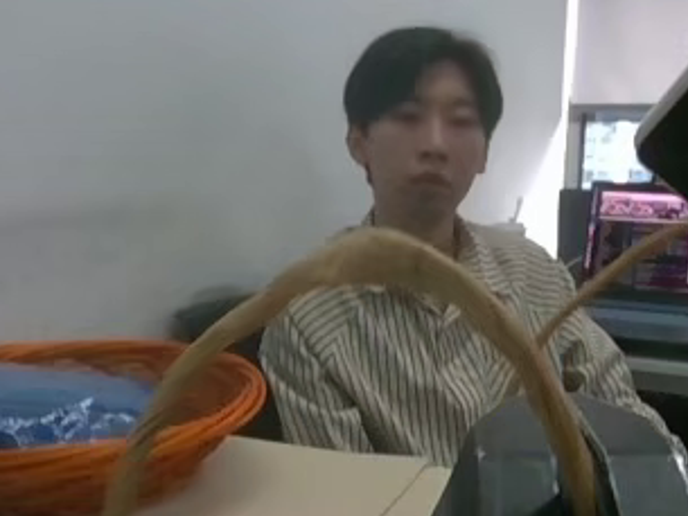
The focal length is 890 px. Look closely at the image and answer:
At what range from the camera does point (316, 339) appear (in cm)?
98.4

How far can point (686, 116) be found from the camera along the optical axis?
11.34 inches

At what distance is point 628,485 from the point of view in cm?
6.8

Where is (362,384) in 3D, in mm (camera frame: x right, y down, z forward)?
(20, 138, 970)

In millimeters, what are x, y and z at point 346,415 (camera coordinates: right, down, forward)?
(3, 172, 965)

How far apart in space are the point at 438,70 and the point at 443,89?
2.1 cm

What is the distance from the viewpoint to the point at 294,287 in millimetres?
111

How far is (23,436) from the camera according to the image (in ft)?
2.173

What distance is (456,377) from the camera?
0.974 metres

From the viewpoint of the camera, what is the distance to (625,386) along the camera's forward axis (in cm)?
102.2

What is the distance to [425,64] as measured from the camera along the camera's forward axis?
38.56 inches

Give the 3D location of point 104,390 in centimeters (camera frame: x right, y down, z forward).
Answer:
(-19.7, 11.2, 76.3)

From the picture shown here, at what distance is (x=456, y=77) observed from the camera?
0.980 m
